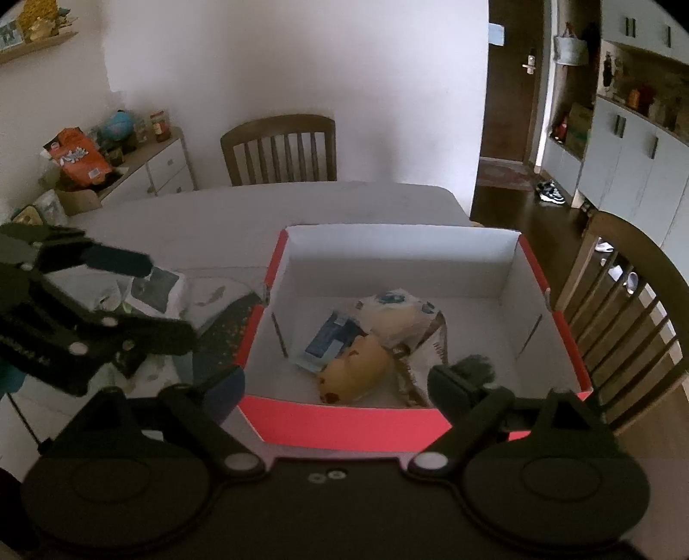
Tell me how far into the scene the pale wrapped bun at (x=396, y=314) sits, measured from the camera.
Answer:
Looks like 12.7 in.
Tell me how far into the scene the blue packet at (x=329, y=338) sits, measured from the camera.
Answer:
Looks like 13.8 in.
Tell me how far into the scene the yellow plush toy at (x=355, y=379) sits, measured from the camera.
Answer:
Looks like 11.2 in.
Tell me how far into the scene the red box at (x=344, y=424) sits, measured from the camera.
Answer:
Looks like 8.6 in.
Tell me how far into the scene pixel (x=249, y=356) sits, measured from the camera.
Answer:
Looks like 9.4 in.
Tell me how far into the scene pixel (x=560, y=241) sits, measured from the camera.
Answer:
Looks like 66.4 in.
